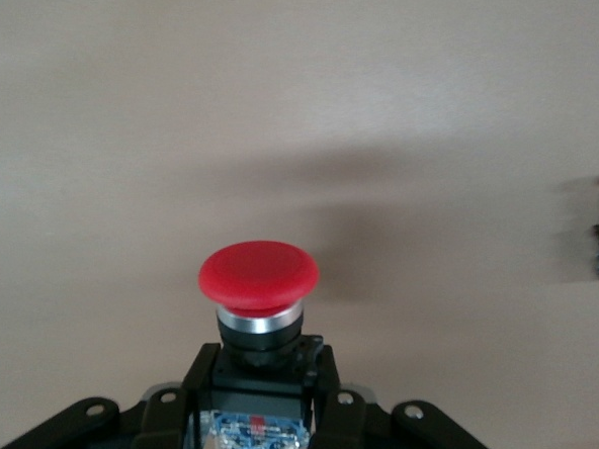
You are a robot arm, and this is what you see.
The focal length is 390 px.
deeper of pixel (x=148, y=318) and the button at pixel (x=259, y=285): pixel (x=148, y=318)
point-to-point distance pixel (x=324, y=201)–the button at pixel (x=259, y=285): 0.203 meters
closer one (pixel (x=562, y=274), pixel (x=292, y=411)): pixel (x=292, y=411)
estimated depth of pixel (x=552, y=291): 0.307 meters
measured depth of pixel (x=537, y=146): 0.285 meters
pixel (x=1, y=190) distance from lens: 0.355 meters
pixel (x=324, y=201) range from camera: 0.316 meters
